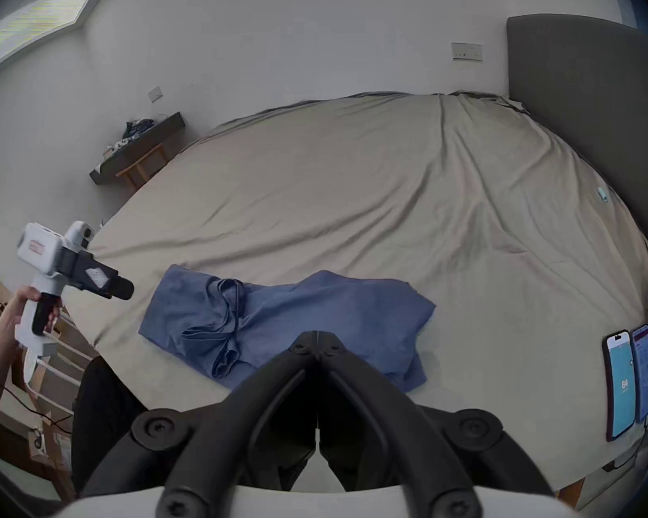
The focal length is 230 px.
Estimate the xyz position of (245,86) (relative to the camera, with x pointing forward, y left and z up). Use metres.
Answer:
(1.125, 0.503, 1.095)

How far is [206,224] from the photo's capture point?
0.498 m

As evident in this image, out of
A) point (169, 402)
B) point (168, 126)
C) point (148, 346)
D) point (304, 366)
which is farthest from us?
point (168, 126)

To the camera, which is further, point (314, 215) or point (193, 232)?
point (193, 232)

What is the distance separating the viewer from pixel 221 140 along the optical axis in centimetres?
104.5

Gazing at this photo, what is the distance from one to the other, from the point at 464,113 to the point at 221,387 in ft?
3.576

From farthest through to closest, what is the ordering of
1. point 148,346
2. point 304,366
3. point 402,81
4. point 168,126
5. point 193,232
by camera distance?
1. point 168,126
2. point 402,81
3. point 193,232
4. point 148,346
5. point 304,366

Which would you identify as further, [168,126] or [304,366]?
[168,126]

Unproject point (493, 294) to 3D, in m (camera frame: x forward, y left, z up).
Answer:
(0.251, -0.226, -0.052)

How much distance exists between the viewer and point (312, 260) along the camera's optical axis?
0.358 meters

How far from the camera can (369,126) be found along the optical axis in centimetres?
69.6

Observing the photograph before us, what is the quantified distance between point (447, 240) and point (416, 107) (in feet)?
2.619

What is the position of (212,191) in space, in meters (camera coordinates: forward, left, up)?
(0.616, 0.338, 0.200)

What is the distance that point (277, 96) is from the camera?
1.156 metres

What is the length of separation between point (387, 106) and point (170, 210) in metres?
0.970

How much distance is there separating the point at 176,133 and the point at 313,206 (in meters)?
1.854

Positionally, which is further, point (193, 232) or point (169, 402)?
point (193, 232)

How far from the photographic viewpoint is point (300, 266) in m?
0.355

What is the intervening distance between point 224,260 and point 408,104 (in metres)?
0.991

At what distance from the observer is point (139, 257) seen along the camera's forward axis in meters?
0.480

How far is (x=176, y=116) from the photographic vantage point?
4.298 ft

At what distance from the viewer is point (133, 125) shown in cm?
135.1

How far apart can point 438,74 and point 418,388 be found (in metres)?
1.381
